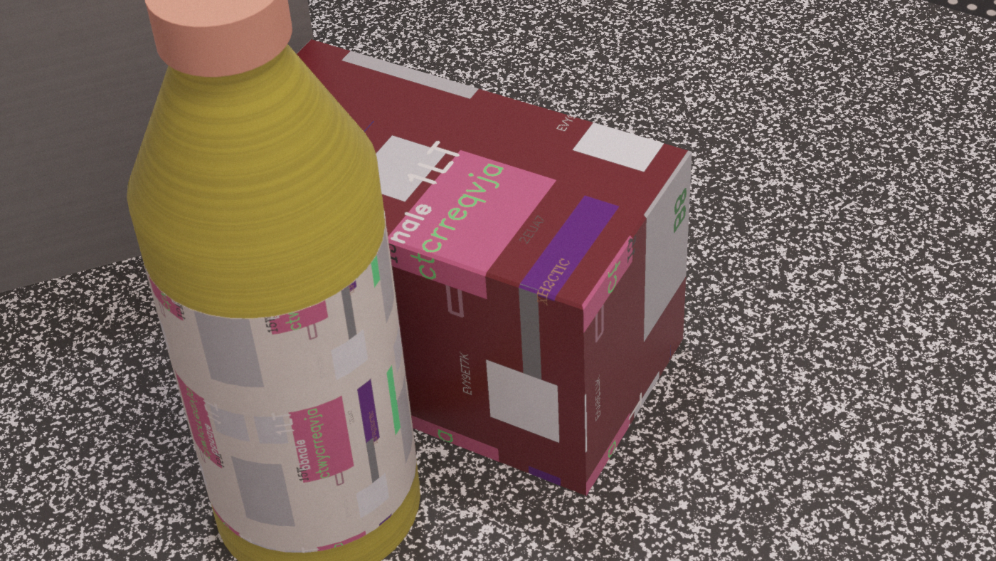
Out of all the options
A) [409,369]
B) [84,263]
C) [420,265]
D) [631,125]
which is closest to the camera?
[420,265]

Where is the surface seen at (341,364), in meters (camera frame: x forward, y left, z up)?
(0.396, 0.038, -0.020)

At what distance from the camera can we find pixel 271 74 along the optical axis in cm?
35.4

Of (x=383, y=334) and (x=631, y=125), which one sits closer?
(x=383, y=334)

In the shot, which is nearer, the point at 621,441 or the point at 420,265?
the point at 420,265

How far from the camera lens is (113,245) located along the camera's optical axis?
21.38 inches

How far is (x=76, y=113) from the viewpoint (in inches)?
19.83

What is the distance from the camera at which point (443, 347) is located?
45.3cm

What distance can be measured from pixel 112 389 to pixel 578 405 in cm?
15.8

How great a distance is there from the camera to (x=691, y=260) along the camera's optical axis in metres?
0.535

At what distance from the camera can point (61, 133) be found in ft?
1.663

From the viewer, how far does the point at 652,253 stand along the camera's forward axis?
0.451 metres

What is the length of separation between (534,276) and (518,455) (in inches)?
2.79

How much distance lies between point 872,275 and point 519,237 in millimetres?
150

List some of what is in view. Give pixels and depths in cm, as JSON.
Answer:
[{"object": "box", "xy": [521, 263], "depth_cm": 42.5}]

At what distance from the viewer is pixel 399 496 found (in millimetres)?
447

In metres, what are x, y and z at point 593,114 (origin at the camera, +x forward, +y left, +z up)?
(0.592, -0.035, 0.061)

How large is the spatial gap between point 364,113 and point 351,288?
104 millimetres
